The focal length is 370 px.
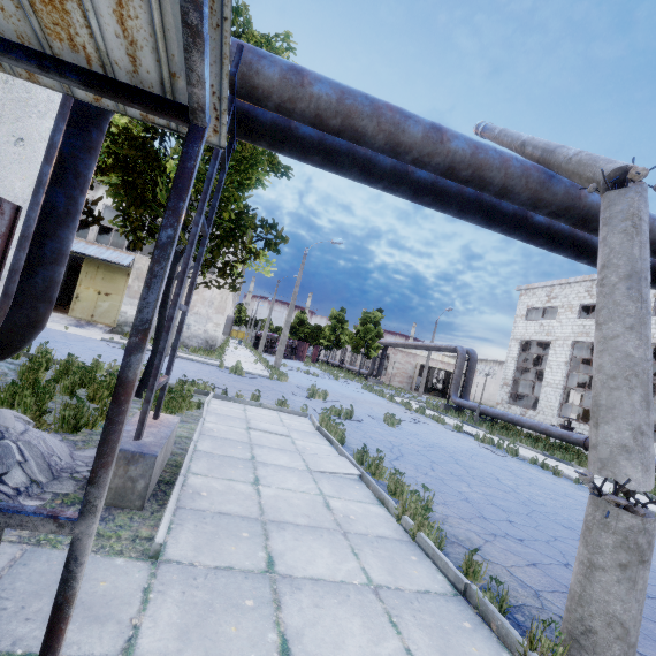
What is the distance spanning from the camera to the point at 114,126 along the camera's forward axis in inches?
313

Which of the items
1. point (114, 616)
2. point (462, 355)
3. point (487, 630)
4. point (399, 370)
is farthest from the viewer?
point (399, 370)

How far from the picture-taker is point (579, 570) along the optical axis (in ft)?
10.6

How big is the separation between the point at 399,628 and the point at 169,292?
790cm

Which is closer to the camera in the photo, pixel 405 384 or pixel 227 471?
pixel 227 471

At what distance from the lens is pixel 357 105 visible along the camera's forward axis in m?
4.47

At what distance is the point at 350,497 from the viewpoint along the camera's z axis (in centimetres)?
571

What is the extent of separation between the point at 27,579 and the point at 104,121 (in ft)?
17.0

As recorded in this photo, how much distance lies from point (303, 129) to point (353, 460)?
5.93 metres

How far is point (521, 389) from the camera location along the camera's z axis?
1201 inches

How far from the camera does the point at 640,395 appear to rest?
3.35 meters

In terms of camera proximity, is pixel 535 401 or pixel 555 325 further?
pixel 535 401

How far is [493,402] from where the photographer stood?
60.7m

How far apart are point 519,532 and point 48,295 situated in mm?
7894

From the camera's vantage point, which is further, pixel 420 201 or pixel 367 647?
pixel 420 201

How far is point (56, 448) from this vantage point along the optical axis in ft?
14.3

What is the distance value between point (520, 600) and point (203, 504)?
365 centimetres

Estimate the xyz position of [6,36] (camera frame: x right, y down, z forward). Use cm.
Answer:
(-138, -125, 152)

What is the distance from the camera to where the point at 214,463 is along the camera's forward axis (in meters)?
5.63

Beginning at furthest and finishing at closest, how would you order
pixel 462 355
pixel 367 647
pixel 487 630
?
pixel 462 355, pixel 487 630, pixel 367 647

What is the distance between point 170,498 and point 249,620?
1.65m

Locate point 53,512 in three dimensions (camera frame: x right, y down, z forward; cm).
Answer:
(-121, 81, 157)

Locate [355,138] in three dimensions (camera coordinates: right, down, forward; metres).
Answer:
(0.33, -2.42, 4.73)
